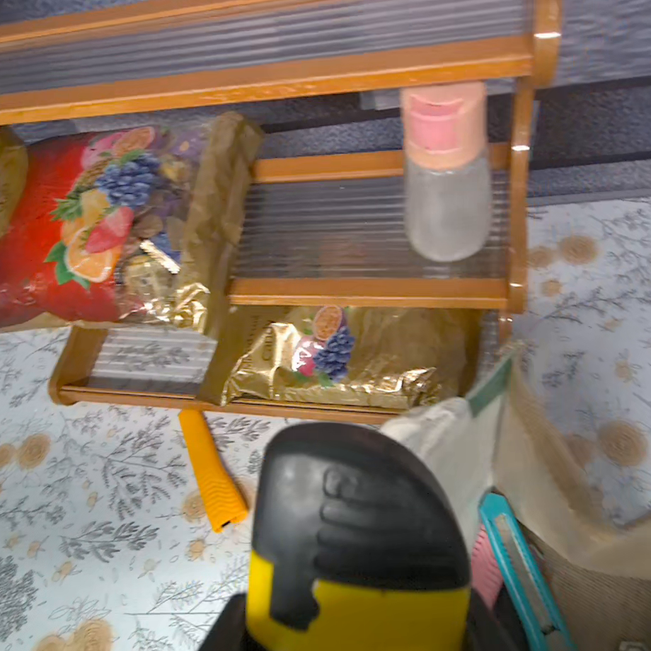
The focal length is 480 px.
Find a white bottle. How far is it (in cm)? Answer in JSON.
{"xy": [447, 174], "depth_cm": 30.1}
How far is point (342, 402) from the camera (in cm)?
45.9
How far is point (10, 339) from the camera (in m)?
0.625
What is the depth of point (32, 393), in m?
0.577
